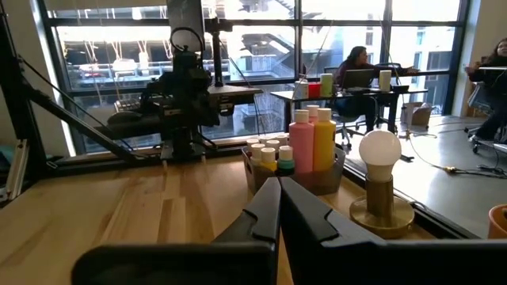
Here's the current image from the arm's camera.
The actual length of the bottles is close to 5.0 in.
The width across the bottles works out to 1.8 in.
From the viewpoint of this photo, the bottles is 20.0 in away.
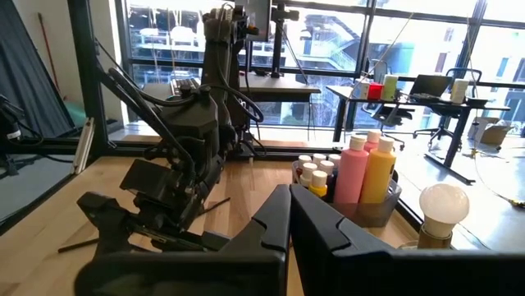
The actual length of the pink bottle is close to 5.1 in.
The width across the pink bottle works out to 1.9 in.
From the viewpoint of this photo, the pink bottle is 19.4 in away.
